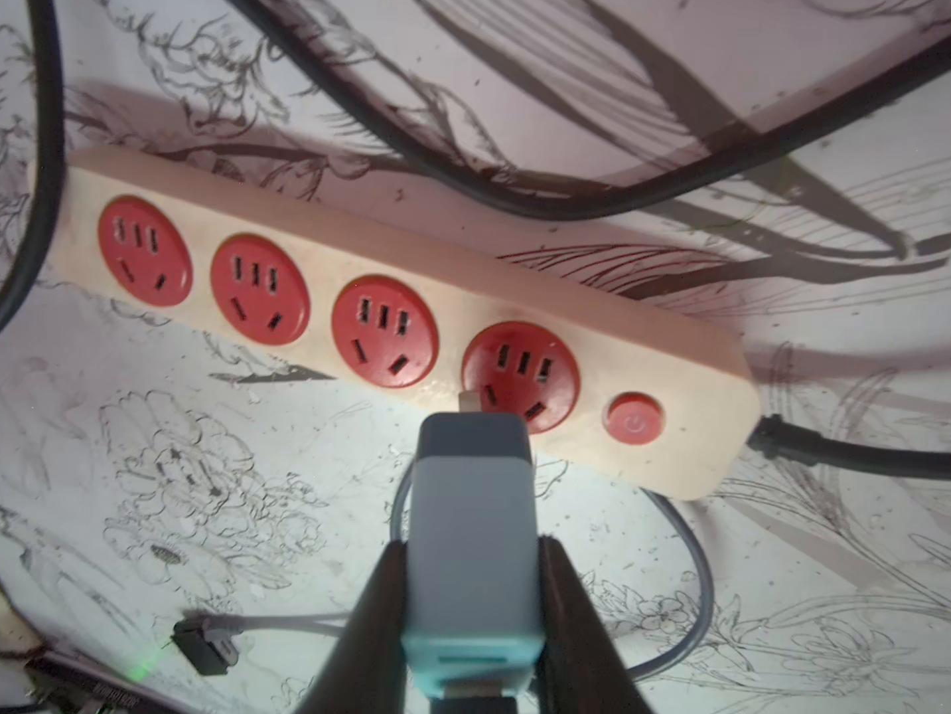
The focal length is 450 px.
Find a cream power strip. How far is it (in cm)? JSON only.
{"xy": [694, 350], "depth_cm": 12.6}
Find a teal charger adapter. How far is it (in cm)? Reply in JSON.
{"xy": [472, 524], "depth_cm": 8.8}
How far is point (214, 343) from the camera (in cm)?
20.5
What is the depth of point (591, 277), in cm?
14.9
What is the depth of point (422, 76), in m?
0.138
